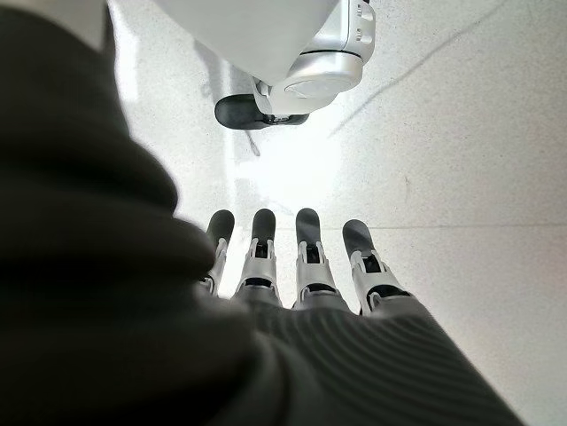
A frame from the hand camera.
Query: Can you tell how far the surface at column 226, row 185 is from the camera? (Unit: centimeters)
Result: 50.5 centimeters
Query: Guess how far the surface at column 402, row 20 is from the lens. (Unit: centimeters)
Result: 42.9 centimeters
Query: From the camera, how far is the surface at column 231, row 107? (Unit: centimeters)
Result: 44.3 centimeters
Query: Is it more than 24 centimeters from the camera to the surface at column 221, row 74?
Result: yes
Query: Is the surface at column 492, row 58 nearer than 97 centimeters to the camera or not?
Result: yes
